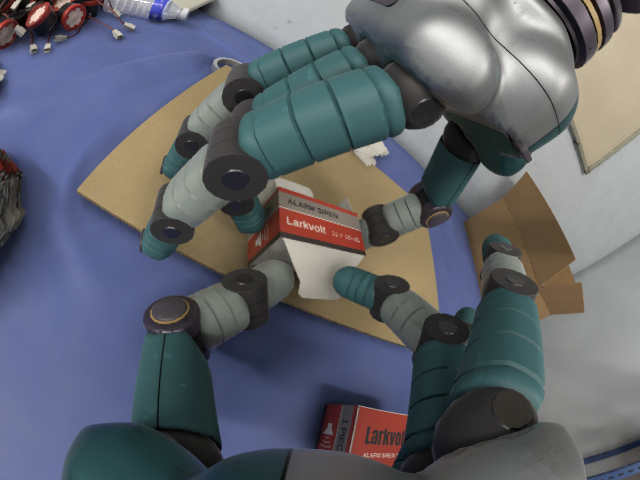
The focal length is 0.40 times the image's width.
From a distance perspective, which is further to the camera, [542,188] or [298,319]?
[542,188]

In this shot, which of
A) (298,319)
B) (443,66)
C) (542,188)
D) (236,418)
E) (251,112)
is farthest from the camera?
(542,188)

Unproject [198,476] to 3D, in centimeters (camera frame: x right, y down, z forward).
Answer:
(-2.3, 4.4, 2.9)

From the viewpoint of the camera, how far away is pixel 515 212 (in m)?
0.577

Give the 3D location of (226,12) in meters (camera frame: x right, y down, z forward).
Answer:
(-0.246, -0.598, 0.450)

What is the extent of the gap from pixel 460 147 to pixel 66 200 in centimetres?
31.6

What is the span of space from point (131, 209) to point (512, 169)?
28.4cm

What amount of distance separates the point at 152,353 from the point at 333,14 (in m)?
0.697

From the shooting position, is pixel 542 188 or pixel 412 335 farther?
pixel 542 188

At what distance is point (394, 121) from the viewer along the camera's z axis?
0.276ft

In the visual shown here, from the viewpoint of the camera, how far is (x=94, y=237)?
0.496 feet

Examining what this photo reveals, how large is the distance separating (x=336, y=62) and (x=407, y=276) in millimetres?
333

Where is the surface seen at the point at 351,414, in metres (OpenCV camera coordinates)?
(0.026, 0.144, 0.176)

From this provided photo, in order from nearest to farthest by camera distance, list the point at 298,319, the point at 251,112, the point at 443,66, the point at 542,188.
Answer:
the point at 443,66 < the point at 251,112 < the point at 298,319 < the point at 542,188

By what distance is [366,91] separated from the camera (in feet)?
0.254

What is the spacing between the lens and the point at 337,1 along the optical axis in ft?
1.363

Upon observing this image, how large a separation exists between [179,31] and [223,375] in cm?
58.5

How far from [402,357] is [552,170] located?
0.845 m

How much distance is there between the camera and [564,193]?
2.086ft

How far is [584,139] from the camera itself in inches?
18.04

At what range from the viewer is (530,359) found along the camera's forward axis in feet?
0.172

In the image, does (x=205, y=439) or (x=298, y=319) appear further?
(x=298, y=319)

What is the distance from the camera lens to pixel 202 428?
6.7 centimetres
